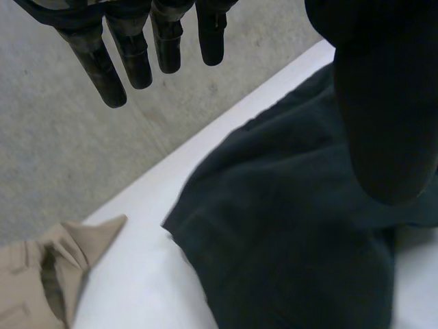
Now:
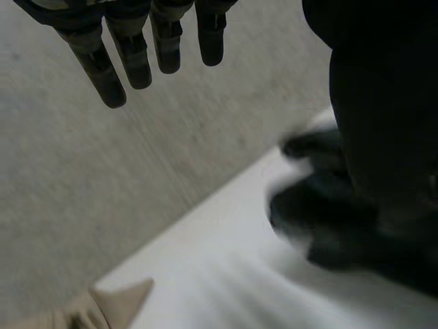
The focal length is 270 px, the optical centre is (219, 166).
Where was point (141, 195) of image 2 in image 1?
[112, 142]
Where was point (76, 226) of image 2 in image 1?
[47, 174]
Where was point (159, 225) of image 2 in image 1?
[133, 172]
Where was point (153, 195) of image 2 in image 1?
[125, 142]
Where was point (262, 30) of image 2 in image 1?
out of view
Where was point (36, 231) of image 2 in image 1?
[4, 179]
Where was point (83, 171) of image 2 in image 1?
[48, 117]
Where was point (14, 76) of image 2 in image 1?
out of view
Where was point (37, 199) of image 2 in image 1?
[1, 147]
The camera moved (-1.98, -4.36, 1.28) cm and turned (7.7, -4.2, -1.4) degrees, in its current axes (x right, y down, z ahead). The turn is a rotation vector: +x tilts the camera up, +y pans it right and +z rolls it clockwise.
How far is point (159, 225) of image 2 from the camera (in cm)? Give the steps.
Match in image 1: (133, 172)
Lens distortion: small
With the camera's turn undone = (133, 172) rotated by (-7.7, 4.2, 1.4) degrees = (153, 206)
Shift in y = 206 − 225 = -19 px
Pixels from centre = 206 − 166 = 40 px
Depth = (focal length × move down − pixels from centre × move ahead) / shift = (270 × (-4.36) − 40 × 1.28) / (-19) = (-1177.2 − 51.2) / (-19) = -1228.4 / (-19) = 64.7 cm
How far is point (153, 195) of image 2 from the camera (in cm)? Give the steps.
Match in image 1: (125, 142)
Lens distortion: small
With the camera's turn undone = (125, 142) rotated by (-7.7, 4.2, 1.4) degrees = (147, 177)
Shift in y = 177 − 195 = -18 px
Pixels from centre = 177 − 166 = 11 px
Depth = (focal length × move down − pixels from centre × move ahead) / shift = (270 × (-4.36) − 11 × 1.28) / (-18) = (-1177.2 − 14.08) / (-18) = -1191.28 / (-18) = 66.2 cm
